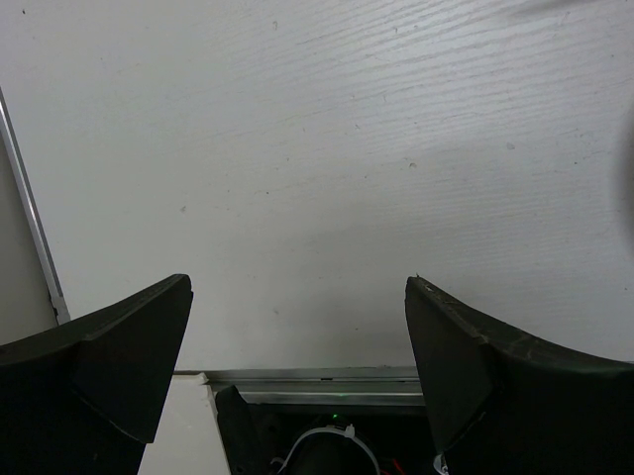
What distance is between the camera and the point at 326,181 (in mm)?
256

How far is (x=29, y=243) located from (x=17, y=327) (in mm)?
86

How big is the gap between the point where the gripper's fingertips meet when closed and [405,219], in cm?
12.0

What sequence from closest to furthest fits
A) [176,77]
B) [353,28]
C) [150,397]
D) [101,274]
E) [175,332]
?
[150,397] < [175,332] < [353,28] < [176,77] < [101,274]

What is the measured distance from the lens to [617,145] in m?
0.201

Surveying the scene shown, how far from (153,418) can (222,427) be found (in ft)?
0.739

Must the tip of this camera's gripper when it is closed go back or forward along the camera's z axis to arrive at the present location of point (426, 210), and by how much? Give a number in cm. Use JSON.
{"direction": "forward", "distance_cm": 9.0}

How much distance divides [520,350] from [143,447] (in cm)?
10.2

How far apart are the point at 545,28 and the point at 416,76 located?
67 millimetres

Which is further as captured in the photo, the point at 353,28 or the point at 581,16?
the point at 353,28

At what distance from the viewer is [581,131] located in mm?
205

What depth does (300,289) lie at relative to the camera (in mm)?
279

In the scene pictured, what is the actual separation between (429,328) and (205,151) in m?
0.216

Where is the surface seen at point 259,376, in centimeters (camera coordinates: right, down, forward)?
(-4.0, 10.7, 30.7)

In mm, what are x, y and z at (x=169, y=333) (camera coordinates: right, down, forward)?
(-46, 31, 128)

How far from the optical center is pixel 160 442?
352 millimetres

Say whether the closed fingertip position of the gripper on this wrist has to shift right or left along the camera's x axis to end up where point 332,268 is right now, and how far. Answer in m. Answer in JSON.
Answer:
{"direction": "right", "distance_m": 0.021}

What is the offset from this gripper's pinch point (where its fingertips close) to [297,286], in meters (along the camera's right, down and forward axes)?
(-0.003, 0.016, 0.129)

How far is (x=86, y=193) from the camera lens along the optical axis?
1.063 feet

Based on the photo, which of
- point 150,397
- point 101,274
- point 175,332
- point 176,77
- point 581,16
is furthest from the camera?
point 101,274

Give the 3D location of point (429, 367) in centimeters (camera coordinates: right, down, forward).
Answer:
(3.7, 3.9, 11.8)

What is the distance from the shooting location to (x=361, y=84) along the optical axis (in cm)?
23.6

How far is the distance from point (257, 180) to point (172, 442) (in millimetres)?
251

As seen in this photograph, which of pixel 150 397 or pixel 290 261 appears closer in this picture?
pixel 150 397

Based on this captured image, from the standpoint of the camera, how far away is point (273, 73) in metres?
0.252

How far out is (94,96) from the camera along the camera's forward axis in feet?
0.988

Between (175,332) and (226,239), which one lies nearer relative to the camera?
(175,332)
